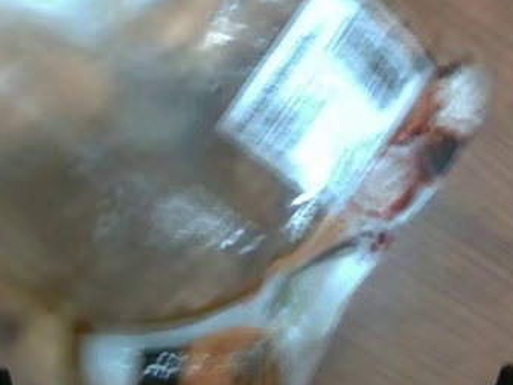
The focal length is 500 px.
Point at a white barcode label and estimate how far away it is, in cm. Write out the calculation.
Pixel: (325, 99)
Endpoints: (276, 46), (391, 129)
Size in the image = √((391 − 276)² + (129 − 46)²) = 142 px
Real size ≈ 3.7 cm
Depth = focal length × real size ÷ size in the image = 500 × 3.7 ÷ 142 = 13.0 cm
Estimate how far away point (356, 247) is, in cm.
13.3
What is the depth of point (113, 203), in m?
0.103
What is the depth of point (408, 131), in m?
0.135
